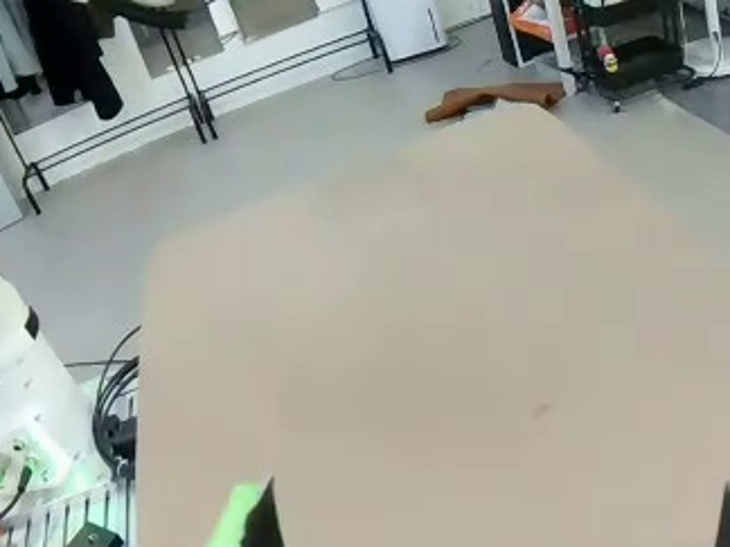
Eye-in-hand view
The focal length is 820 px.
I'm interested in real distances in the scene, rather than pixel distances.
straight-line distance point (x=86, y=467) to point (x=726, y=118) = 2548 mm.
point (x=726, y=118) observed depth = 2704 mm.
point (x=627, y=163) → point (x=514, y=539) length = 2352 mm.
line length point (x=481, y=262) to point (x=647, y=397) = 274 mm.
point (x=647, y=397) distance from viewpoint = 595 mm.
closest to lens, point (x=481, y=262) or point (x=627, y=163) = Point (x=481, y=262).
